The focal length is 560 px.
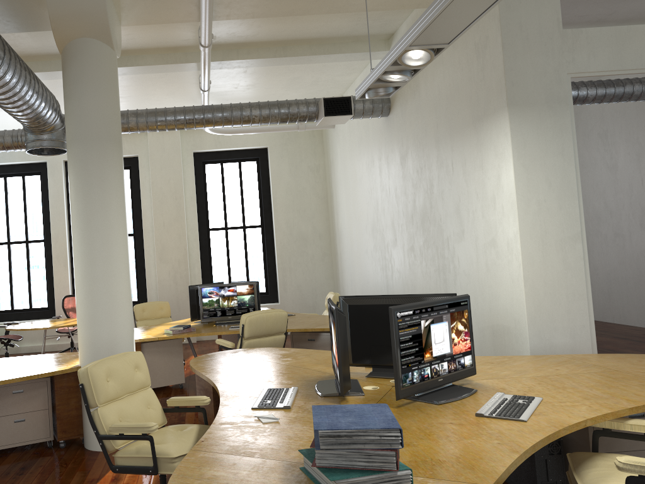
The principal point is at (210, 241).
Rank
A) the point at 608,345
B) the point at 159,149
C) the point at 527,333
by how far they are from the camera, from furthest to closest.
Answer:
1. the point at 159,149
2. the point at 608,345
3. the point at 527,333

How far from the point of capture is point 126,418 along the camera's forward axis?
360 cm

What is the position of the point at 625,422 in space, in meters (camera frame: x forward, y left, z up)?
(2.77, -2.06, -0.90)

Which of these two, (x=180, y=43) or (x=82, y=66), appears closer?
(x=82, y=66)

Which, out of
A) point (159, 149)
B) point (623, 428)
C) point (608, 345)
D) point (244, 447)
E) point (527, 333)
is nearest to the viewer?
point (244, 447)

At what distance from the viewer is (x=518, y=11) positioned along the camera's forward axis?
486 cm

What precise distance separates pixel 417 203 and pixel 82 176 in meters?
4.18

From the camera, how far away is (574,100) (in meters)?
7.75

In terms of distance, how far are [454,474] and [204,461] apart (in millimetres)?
1004

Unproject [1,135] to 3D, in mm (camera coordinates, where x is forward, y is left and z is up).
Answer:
(8209, 3077, 1569)

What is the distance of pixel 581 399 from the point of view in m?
2.98

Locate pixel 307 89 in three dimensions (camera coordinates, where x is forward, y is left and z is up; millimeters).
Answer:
(9576, -1659, 2608)

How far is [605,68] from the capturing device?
485cm

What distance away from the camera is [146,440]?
3274mm

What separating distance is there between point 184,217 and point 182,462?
9.12 meters

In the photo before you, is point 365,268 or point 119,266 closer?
point 119,266

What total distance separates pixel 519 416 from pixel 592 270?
9789 mm

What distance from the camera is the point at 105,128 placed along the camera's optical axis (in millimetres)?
5089

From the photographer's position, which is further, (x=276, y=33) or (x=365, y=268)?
(x=365, y=268)

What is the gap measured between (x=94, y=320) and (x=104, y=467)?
4.05ft

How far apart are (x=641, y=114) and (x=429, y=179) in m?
5.46

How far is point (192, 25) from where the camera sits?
263 inches

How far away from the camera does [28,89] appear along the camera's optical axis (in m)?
5.64
